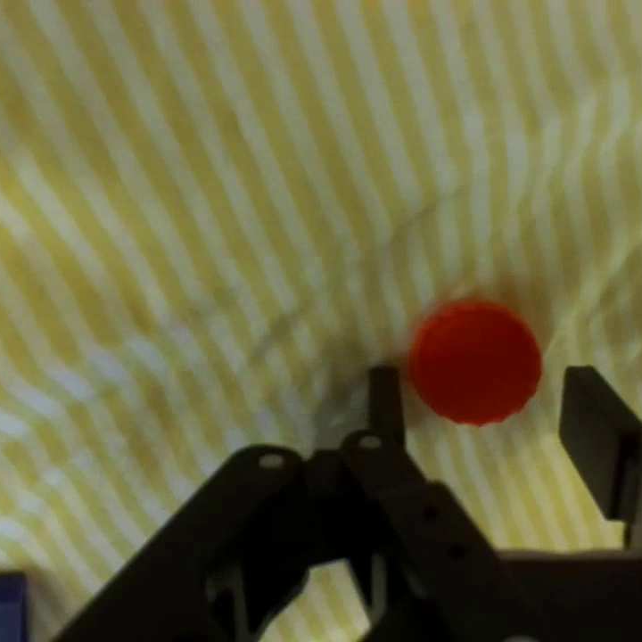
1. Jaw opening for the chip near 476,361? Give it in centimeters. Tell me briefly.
The real width of the chip near 476,361 is roughly 3.3cm.
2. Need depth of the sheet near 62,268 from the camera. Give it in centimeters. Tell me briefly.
The depth of the sheet near 62,268 is 12.9cm.
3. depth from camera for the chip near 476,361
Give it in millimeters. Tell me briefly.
In camera coordinates, the chip near 476,361 has a depth of 157mm.
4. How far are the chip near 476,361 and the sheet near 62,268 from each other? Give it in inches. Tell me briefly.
Measured in 3D, the distance from the chip near 476,361 to the sheet near 62,268 is 3.7in.
